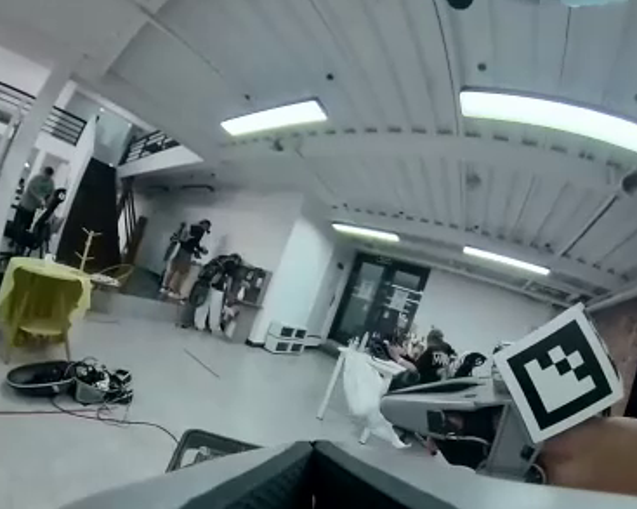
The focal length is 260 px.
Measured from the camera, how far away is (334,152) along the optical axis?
2926mm

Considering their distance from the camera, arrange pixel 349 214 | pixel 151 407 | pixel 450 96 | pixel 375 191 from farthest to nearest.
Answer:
pixel 349 214 > pixel 375 191 > pixel 450 96 > pixel 151 407

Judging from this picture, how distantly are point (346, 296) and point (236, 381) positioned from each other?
333.9 cm

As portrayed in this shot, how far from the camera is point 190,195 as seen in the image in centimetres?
590.0

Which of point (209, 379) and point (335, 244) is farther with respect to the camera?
point (335, 244)

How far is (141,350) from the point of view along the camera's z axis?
2.295 m

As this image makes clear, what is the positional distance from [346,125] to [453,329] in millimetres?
4043

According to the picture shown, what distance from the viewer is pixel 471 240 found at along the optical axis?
3.770 metres

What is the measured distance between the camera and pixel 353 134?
9.225ft

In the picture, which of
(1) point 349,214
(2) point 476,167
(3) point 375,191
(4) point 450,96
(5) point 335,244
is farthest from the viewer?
(5) point 335,244

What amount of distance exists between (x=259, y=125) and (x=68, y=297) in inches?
85.68

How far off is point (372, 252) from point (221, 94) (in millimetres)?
3974

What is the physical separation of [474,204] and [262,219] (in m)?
3.420

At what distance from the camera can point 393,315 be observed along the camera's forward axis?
496.6cm

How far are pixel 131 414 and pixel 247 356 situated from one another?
229.7cm

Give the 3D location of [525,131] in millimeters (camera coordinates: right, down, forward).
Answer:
(1636, -1067, 1799)

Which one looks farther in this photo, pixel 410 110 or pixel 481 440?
pixel 410 110

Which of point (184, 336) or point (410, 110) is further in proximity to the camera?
point (184, 336)

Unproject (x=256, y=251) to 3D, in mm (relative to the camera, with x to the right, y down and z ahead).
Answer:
(-1116, -80, 4668)

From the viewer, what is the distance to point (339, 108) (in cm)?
251.2

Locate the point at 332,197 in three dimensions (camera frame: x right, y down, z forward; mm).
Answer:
(239, -995, 4605)

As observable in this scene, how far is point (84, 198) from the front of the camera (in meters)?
5.297

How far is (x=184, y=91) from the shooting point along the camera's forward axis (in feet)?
9.043
